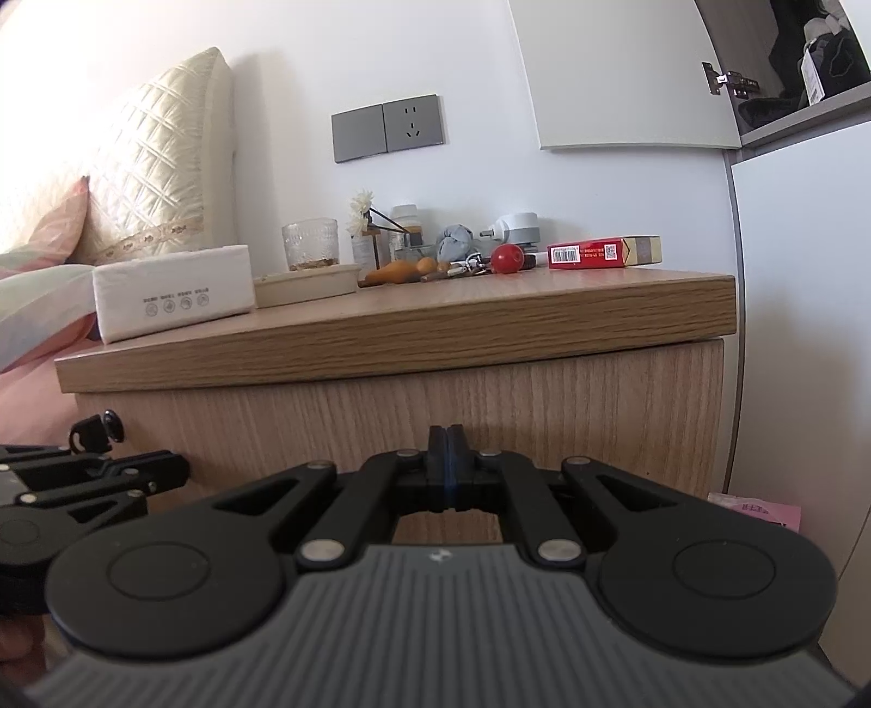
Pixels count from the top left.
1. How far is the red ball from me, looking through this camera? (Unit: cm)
37.8 cm.
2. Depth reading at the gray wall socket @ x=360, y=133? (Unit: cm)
57.7 cm.
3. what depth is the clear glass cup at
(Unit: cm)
49.5 cm.
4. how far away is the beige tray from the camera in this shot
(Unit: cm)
36.4 cm.
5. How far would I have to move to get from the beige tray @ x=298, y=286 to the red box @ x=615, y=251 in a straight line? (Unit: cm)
27.8 cm.
